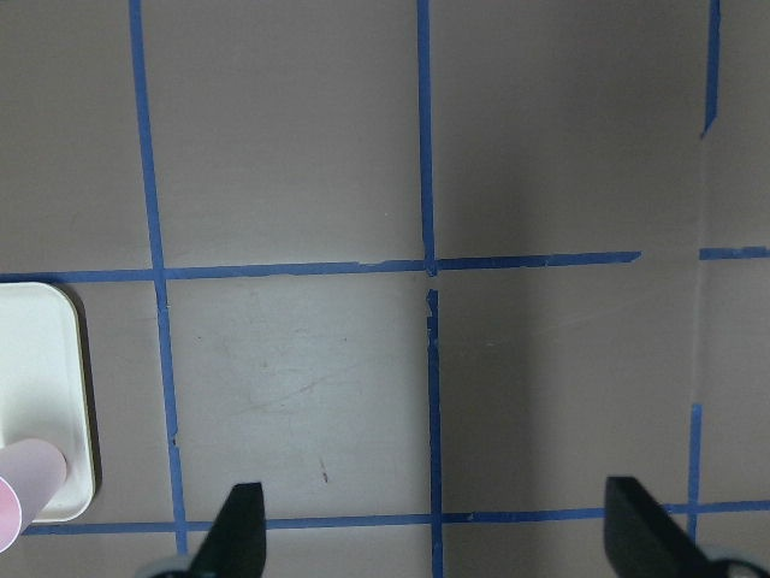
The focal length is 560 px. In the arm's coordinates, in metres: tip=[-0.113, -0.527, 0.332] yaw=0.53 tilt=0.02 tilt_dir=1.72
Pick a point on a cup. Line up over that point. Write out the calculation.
Cup: at (33, 466)
Going straight down, the gripper lands at: (402, 321)
Gap right in the image ≈ -0.313 m
Gap up in the image ≈ -0.110 m
Image right, in the arm's axes = (cos(yaw), sin(yaw)) = (cos(0.53), sin(0.53)) = (0.863, 0.506)
Image up, in the arm's axes = (-sin(yaw), cos(yaw)) = (-0.506, 0.863)
Move = gap right × image right + gap up × image up = -0.313 × (0.863, 0.506) + (-0.110) × (-0.506, 0.863) = (-0.214, -0.253) m
Goal = tip + move = (-0.113, -0.527) + (-0.214, -0.253) = (-0.327, -0.780) m
Distance to move = √((-0.214)² + (-0.253)²) = 0.331 m
Lined up already (within 0.02 m)? 0.331 ≥ 0.02, so no
